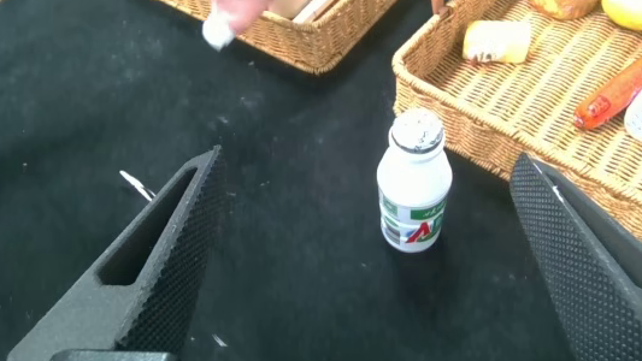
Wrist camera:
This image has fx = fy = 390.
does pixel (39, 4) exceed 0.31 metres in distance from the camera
yes
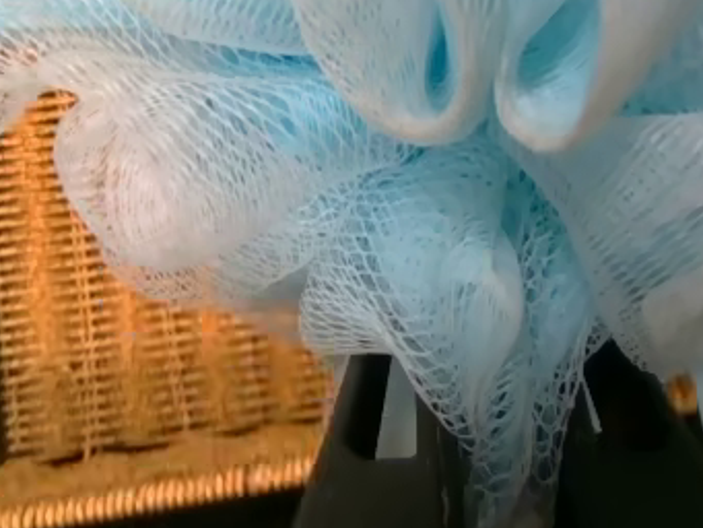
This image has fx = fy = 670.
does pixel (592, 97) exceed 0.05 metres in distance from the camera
yes
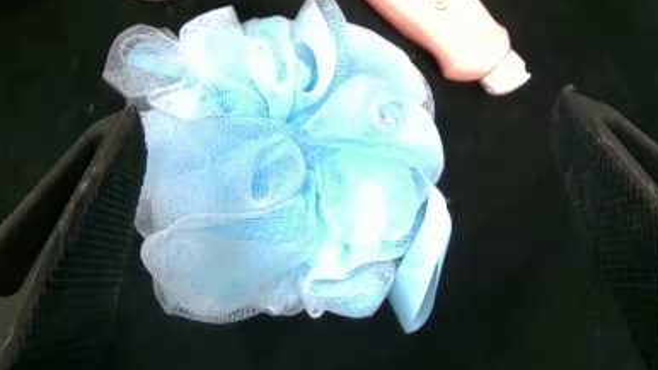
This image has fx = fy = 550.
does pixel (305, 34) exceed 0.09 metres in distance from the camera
yes
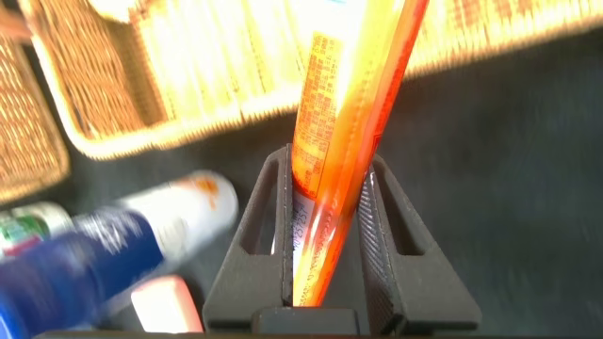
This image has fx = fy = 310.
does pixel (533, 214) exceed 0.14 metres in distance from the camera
yes
